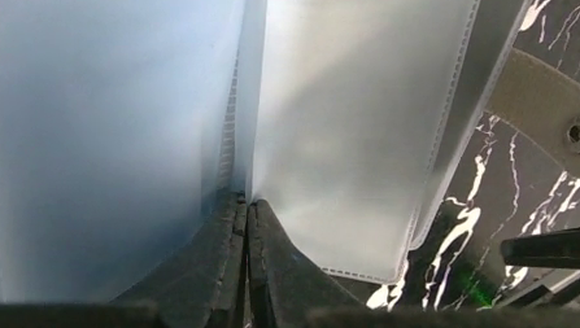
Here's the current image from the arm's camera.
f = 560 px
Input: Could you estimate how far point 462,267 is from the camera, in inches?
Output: 10.9in
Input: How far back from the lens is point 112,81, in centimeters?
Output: 9.4cm
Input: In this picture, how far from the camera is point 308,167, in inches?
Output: 5.7in
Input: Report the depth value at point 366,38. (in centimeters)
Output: 12.8cm
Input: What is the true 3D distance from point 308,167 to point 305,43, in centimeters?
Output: 3.4cm
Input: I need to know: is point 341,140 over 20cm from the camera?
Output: no
